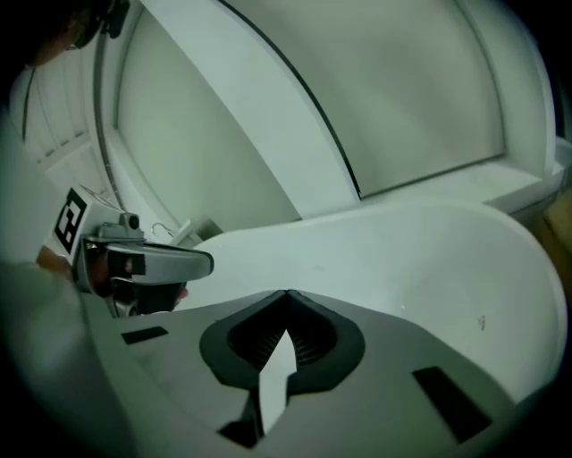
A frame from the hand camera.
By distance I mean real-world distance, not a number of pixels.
Prompt: How distant is pixel <374, 156> from pixel <214, 159>? Reply in plain English.
Response: The vector from pixel <214, 159> to pixel <374, 156> has a length of 792 millimetres.

Prompt: How distant is pixel <372, 185> from pixel <313, 146>? Reply in plain English.
Response: The vector from pixel <313, 146> to pixel <372, 185> has a length of 330 millimetres.

Prompt: How distant is pixel <205, 205> from pixel <187, 180>? Reply in plain English.
Response: The vector from pixel <187, 180> to pixel <205, 205> has a length of 237 millimetres.

Prompt: Range to pixel <214, 159>? Reply in plain English.
Response: The distance from the camera to pixel <214, 159> is 663 millimetres.

Prompt: Pixel <353, 166> vs pixel <313, 146>, which is nearer the lens? Reply in plain English.
Response: In this photo, of pixel <353, 166> and pixel <313, 146>, the one closer to the camera is pixel <313, 146>.

Prompt: Please verify whether the lens is less than 400 millimetres from pixel <205, 205>.
Response: no

Prompt: From where this photo was taken, how far away is pixel <374, 156>? Reply in plain English.
Response: Pixel <374, 156> is at a depth of 429 millimetres.

Prompt: In this image, which is closer: pixel <187, 180> or pixel <372, 185>? Reply in plain English.
Response: Of the two, pixel <187, 180> and pixel <372, 185>, the one nearest the camera is pixel <372, 185>.

